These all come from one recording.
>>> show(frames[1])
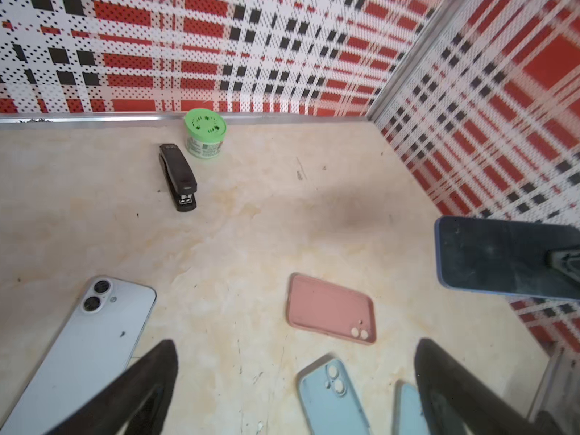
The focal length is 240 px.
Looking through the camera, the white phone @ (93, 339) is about 10.5 inches away.
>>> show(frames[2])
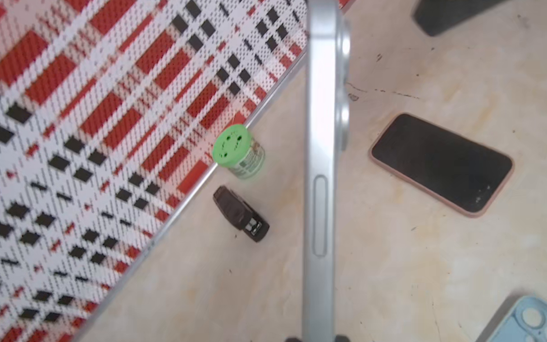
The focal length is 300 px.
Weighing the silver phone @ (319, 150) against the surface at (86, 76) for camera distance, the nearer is the silver phone @ (319, 150).
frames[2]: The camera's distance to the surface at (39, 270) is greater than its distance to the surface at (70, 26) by 3.7 inches.
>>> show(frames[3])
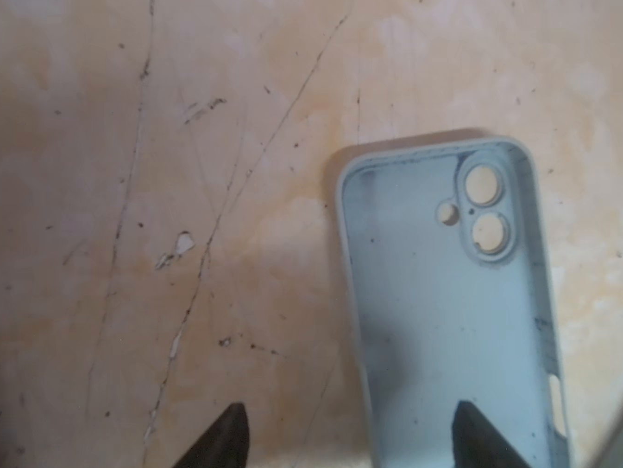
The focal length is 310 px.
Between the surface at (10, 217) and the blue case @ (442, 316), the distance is 6.0 inches.
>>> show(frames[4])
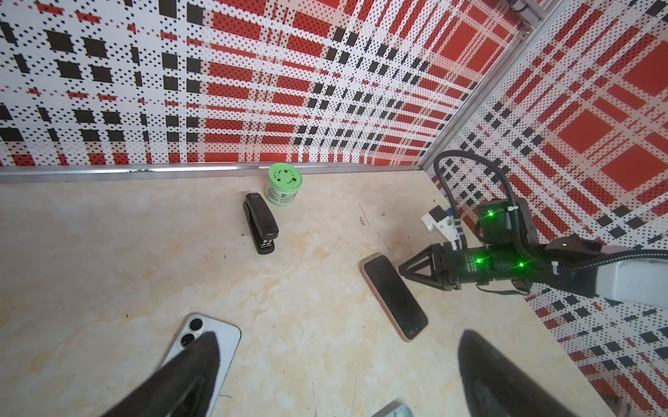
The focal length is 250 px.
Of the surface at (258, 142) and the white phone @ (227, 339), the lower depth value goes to the white phone @ (227, 339).
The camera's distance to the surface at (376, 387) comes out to 14.4 inches.
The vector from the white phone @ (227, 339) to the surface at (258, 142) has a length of 14.9 inches.
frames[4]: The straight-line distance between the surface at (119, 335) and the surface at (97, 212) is 6.9 inches.
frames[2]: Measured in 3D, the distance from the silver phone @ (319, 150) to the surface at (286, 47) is 23.5 inches.
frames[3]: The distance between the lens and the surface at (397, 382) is 4.4 inches.
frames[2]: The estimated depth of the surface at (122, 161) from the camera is 20.9 inches.
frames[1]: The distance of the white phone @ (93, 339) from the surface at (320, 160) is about 18.9 inches.
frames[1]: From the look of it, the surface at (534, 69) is 19.6 inches from the camera.
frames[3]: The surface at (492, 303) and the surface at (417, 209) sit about 1.7 inches from each other.
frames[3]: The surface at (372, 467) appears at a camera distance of 4.4 inches.
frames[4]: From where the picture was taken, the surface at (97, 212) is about 14.2 inches away.
